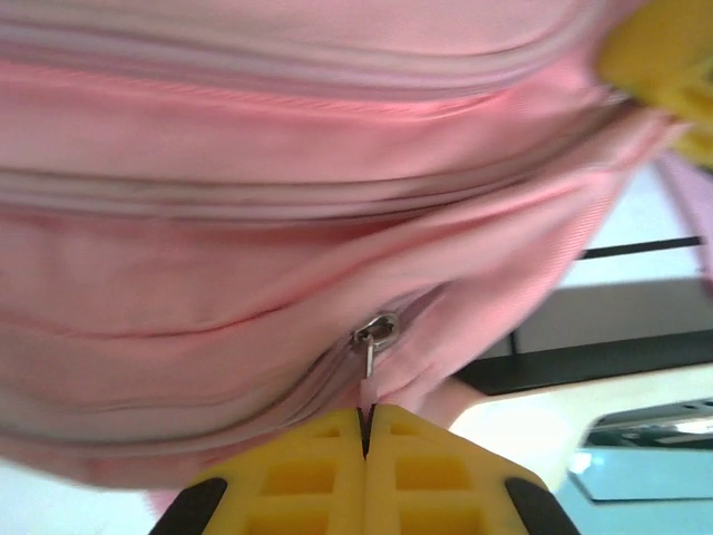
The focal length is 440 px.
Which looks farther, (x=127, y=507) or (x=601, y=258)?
(x=601, y=258)

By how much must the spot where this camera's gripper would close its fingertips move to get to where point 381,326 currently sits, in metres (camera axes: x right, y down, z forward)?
(0.006, -0.018, 0.033)

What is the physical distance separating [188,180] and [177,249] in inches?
0.81

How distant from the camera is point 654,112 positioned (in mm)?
114

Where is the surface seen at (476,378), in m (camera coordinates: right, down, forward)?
(0.040, 0.036, 0.145)

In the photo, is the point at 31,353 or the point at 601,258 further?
the point at 601,258

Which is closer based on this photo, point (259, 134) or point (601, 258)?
point (259, 134)

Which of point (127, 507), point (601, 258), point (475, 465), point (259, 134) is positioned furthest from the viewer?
point (601, 258)

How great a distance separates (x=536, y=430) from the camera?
0.436ft

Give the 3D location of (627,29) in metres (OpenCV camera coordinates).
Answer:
(0.068, -0.060, 0.109)

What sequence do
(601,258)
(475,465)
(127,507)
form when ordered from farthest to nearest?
1. (601,258)
2. (127,507)
3. (475,465)

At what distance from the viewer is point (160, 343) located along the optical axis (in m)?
0.125

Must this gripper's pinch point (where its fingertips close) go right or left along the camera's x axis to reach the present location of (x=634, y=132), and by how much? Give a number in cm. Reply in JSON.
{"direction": "right", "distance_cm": 7.3}

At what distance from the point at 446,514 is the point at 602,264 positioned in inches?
6.04

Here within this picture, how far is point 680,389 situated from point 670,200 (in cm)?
8.5

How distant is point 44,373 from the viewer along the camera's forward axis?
12.4cm

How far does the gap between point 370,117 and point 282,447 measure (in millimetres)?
86

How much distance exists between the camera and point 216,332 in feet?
0.412

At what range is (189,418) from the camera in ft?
0.419

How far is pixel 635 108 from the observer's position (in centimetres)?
11.7

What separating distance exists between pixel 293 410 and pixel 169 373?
0.037 meters

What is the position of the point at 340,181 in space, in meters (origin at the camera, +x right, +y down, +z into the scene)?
(-0.004, -0.024, 0.121)

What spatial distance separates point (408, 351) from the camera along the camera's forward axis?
0.126 metres

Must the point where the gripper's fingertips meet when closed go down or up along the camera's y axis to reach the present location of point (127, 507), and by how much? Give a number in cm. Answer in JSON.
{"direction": "down", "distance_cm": 4.7}

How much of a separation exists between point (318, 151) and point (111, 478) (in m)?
0.113

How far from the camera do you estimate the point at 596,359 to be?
15.6cm

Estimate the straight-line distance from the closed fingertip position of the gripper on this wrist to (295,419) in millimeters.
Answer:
41
